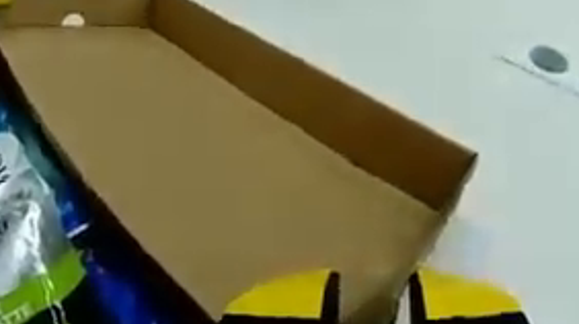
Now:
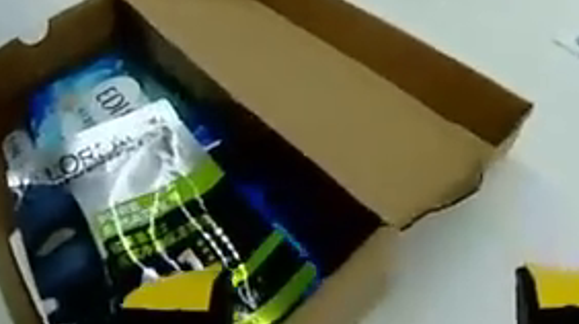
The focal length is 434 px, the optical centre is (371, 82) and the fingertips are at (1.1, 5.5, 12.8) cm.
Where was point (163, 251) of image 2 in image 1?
out of view
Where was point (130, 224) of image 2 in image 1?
out of view
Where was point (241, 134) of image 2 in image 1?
[106, 219]
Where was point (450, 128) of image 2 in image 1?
[375, 186]
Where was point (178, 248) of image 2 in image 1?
out of view
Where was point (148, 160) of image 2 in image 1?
[13, 249]
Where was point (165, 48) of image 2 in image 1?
[32, 105]
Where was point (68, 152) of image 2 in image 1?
out of view
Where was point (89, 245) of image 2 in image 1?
out of view
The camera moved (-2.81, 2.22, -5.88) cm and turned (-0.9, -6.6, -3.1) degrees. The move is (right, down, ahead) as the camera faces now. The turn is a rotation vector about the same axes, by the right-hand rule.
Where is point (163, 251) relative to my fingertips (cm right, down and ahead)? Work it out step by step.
In image 1: out of view, so can't triangulate
Depth ≈ 17.0 cm
Right of the camera ≈ -9.5 cm
Down from the camera ≈ 7.7 cm
Offset = (right, down, depth) - fingertips = (-9.5, 7.7, 17.0) - (1.1, 5.5, 12.8) = (-10.6, 2.2, 4.2) cm
If I closed now, would that point be between the fingertips? no
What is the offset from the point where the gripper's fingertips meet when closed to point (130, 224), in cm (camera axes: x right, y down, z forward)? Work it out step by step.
In image 1: out of view, so can't triangulate
Depth ≈ 17.7 cm
Right of the camera ≈ -11.6 cm
Down from the camera ≈ 6.8 cm
Offset = (right, down, depth) - fingertips = (-11.6, 6.8, 17.7) - (1.1, 5.5, 12.8) = (-12.7, 1.3, 4.9) cm
If I closed now, would that point be between the fingertips? no
